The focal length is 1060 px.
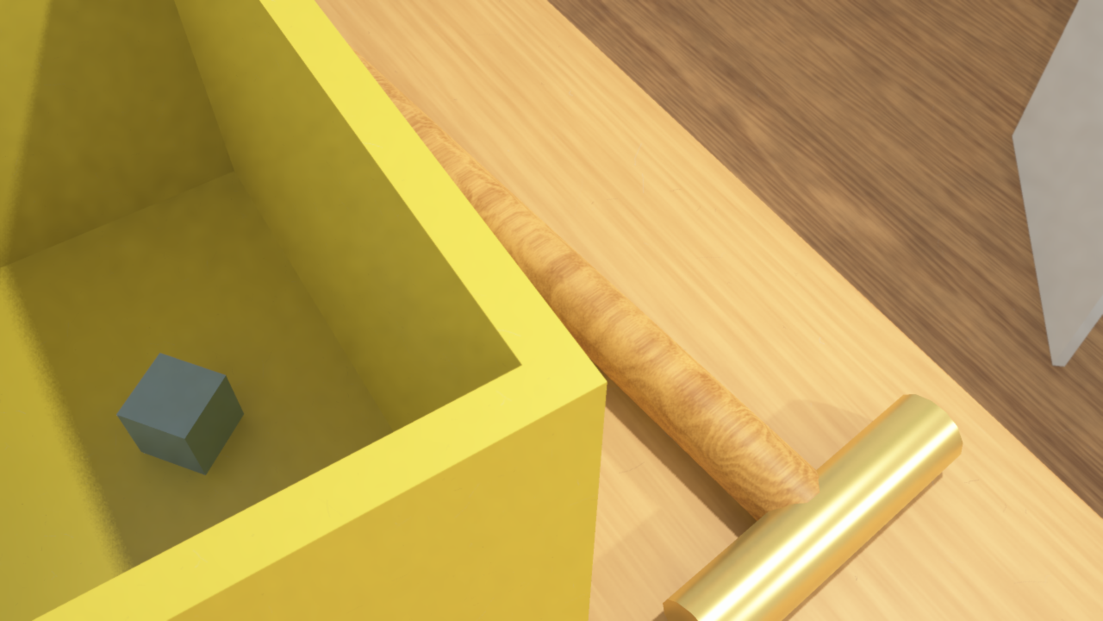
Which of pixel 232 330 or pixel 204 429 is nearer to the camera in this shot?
pixel 204 429

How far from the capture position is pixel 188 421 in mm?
340

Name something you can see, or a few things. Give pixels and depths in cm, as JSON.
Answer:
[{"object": "hammer", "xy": [715, 422], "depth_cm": 34.4}]

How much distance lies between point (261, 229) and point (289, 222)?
61mm

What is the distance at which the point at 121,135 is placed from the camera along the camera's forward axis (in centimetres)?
39.6

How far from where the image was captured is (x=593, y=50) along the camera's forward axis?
0.486 m

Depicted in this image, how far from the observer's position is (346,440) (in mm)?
365

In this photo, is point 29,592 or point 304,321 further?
point 304,321

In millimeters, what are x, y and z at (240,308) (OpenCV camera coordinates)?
(-117, -1, 397)

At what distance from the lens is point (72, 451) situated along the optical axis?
0.362 metres

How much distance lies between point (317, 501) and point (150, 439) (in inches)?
8.00

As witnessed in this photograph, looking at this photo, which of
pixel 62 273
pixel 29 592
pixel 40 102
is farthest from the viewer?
pixel 62 273

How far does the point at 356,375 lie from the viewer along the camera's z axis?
380 mm

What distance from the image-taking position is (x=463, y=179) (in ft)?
1.328

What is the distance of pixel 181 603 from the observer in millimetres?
159

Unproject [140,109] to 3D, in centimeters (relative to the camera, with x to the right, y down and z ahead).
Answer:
(-15.2, -7.5, 39.2)

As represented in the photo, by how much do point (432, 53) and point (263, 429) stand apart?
0.203 metres

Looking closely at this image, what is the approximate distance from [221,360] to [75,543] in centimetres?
7.8
